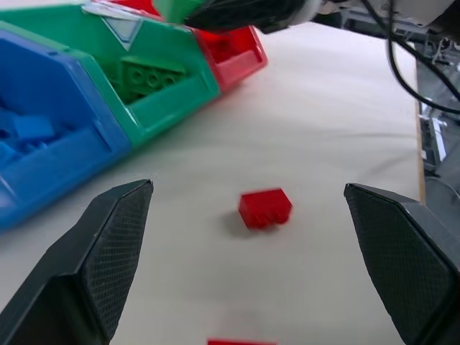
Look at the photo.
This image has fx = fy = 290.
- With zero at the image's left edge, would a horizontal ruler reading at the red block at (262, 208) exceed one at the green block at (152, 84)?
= yes
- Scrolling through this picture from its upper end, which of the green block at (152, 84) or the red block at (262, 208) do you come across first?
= the green block
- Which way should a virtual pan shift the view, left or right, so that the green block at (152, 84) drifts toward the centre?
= left
